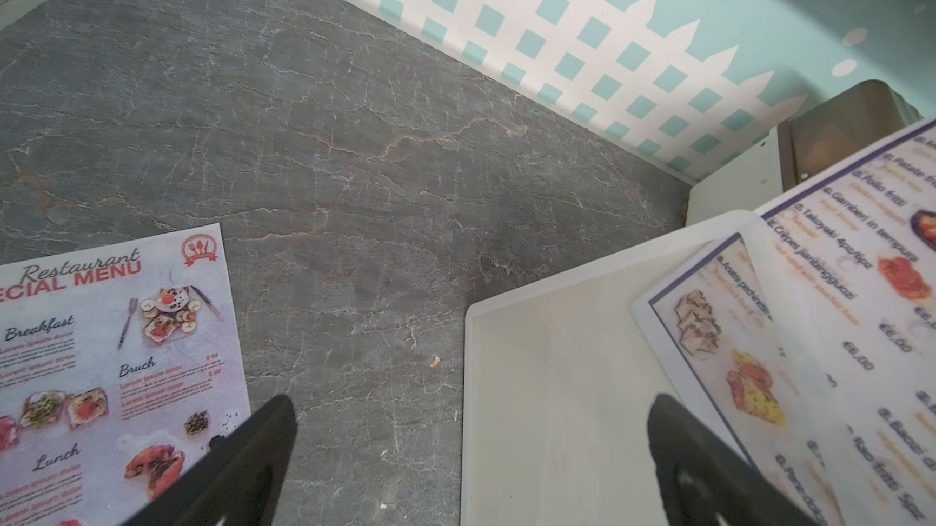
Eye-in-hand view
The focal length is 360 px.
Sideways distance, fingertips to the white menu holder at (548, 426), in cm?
4.9 cm right

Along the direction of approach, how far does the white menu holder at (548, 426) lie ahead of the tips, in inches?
3.2 in

